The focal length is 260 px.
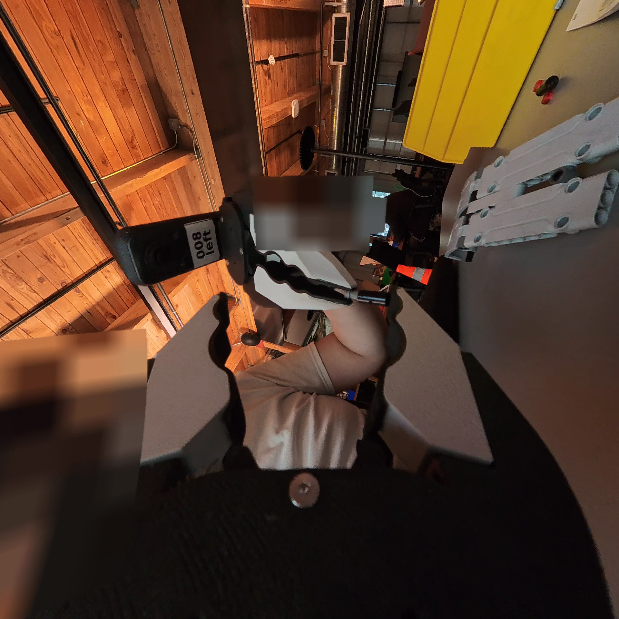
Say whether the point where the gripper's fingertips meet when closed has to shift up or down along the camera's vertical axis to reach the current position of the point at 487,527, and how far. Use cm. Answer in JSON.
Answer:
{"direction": "down", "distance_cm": 5.1}

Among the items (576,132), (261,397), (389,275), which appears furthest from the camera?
(389,275)

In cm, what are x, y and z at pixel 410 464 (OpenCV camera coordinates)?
(2.6, 4.0, 6.7)

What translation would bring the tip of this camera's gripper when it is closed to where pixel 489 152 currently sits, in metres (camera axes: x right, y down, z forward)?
(0.222, -0.180, 0.165)

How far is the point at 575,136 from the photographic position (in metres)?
0.121

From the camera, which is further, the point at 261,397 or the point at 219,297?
the point at 261,397

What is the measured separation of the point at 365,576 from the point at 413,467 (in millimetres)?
32

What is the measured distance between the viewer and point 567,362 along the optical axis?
10.8 cm

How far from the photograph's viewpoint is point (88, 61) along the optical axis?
2100mm

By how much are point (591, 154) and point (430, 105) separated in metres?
0.236

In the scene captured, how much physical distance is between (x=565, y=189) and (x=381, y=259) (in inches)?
99.92

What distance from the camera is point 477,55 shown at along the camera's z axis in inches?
9.98

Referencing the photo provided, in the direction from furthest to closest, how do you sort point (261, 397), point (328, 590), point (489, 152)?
point (261, 397) > point (489, 152) > point (328, 590)

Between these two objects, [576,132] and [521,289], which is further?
[521,289]

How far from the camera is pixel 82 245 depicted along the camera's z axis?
2.405 metres

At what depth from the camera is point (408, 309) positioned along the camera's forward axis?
11.1cm

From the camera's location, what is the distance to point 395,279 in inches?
112.29

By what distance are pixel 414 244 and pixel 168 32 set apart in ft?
10.963

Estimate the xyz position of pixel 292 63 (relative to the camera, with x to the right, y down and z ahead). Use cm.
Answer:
(-32.2, -466.9, 493.9)

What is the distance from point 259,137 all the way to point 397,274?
6.772 feet

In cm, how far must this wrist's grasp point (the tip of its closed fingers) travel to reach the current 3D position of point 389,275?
352.2

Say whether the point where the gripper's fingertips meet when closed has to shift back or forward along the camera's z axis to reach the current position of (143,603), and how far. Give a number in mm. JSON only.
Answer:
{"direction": "back", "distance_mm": 115}

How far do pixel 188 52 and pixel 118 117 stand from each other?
88.0cm

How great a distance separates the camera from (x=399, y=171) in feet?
10.800

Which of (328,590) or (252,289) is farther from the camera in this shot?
(252,289)

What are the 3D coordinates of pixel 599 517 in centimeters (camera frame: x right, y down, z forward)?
(8.8, 6.4, 7.9)

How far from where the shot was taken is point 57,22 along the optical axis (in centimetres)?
187.6
